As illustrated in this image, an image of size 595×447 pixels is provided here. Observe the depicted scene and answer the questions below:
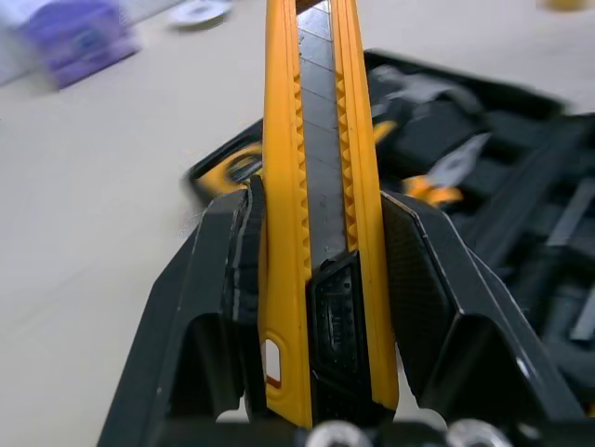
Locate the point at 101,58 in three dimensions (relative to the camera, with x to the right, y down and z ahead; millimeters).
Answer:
(-276, -233, 513)

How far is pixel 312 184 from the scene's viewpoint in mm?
93

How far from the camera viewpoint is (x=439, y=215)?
0.074 m

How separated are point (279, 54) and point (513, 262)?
0.174m

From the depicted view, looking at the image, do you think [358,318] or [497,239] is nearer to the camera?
[358,318]

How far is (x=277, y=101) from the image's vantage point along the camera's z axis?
0.330 ft

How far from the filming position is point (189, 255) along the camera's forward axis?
65 millimetres

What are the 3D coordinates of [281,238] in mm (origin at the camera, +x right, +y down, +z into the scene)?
(-3, 4, 85)

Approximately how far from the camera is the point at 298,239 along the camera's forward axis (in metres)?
0.085

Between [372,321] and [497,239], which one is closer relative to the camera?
[372,321]

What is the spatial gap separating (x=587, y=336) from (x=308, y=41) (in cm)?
18.5

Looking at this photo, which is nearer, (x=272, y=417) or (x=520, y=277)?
(x=272, y=417)

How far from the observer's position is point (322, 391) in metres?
0.077

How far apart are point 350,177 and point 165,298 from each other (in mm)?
55

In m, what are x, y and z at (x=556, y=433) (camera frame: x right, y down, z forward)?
(0.039, 0.032, 0.054)

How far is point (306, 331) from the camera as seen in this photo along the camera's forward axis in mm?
79

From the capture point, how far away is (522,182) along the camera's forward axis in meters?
0.224

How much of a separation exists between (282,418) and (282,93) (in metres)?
0.081

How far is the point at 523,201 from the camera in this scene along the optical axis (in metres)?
0.214

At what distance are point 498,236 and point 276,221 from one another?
16.4 cm
